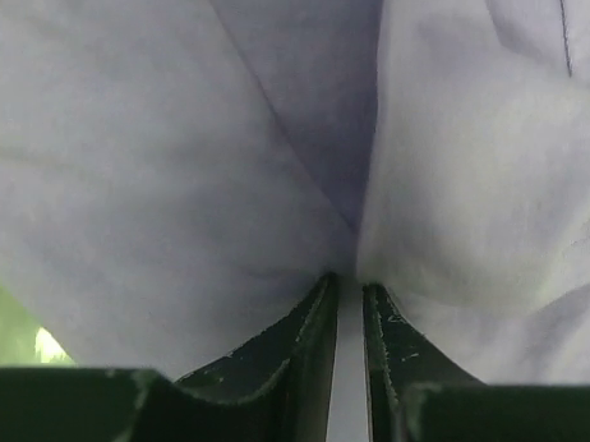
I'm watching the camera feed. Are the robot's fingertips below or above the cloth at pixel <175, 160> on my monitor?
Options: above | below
below
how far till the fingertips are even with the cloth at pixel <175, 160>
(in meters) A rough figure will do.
0.01 m
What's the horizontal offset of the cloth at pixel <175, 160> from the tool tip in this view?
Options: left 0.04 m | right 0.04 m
left 0.04 m
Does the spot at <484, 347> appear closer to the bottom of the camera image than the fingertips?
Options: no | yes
yes
